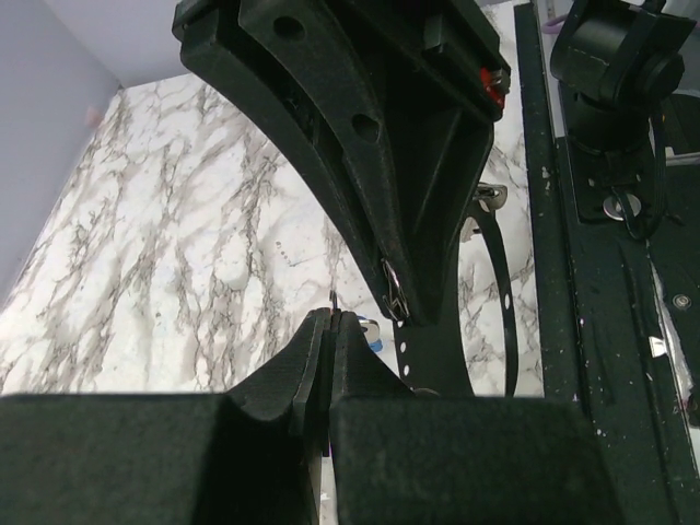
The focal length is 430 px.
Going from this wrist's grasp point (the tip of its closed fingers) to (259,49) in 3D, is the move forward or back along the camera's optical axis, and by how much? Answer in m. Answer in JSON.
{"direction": "back", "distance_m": 0.028}

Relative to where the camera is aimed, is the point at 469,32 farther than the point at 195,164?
No

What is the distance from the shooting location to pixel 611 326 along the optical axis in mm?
350

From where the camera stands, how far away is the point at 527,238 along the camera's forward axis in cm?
40.9

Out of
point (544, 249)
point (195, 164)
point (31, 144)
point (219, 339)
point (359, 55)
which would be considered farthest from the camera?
point (31, 144)

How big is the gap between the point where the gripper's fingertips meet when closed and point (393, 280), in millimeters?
26

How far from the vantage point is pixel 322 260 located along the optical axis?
470 millimetres

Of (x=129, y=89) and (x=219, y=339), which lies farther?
(x=129, y=89)

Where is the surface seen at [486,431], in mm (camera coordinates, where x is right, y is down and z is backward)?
(10, 12, -33)

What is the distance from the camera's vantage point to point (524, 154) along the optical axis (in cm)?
45.4

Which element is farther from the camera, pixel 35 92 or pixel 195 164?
pixel 35 92

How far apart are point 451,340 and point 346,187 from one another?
8.0cm

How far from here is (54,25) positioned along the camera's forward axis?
0.705 m

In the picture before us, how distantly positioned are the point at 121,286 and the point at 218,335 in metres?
0.179

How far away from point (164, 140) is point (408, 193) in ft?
2.106

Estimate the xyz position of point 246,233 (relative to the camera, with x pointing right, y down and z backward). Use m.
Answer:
(-0.131, -0.042, -0.524)

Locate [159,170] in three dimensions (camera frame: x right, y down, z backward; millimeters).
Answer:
(-293, -147, -642)

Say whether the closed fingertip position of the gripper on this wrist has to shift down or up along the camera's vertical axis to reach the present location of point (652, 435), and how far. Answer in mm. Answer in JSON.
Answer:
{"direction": "down", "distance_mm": 103}

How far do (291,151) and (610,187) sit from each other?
0.366 meters

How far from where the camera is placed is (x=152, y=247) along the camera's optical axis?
0.565 meters

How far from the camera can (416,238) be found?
152 mm

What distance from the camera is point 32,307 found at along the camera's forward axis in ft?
1.919

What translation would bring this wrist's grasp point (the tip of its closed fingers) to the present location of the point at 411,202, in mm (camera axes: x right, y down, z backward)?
(27, -42, -1)

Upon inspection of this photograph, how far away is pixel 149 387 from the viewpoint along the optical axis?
18.16 inches

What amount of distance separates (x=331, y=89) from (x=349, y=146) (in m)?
0.019

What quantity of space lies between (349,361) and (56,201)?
78.0cm

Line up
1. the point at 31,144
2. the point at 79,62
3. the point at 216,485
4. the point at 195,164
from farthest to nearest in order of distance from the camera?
1. the point at 79,62
2. the point at 31,144
3. the point at 195,164
4. the point at 216,485
